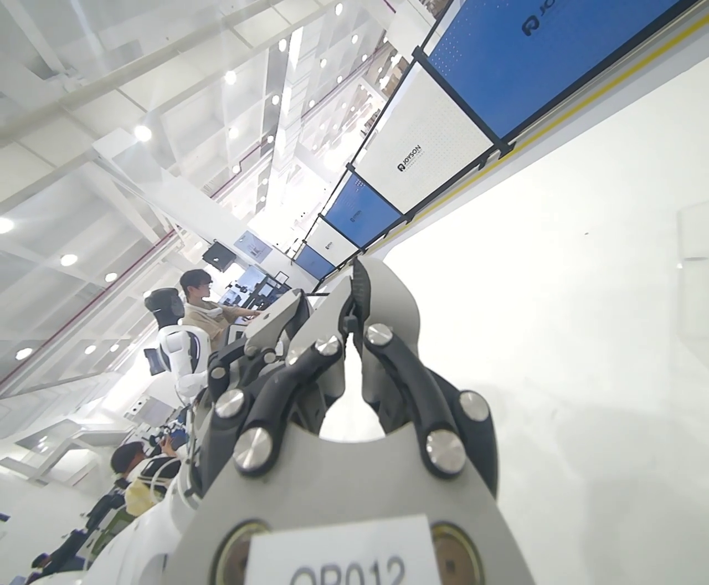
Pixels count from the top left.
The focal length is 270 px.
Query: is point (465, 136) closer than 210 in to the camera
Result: yes
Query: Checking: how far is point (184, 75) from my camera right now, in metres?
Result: 3.932 m
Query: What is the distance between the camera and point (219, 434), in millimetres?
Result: 69 mm
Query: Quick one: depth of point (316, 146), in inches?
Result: 238.4 in
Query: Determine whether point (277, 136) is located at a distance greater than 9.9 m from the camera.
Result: no
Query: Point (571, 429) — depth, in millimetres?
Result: 159 mm
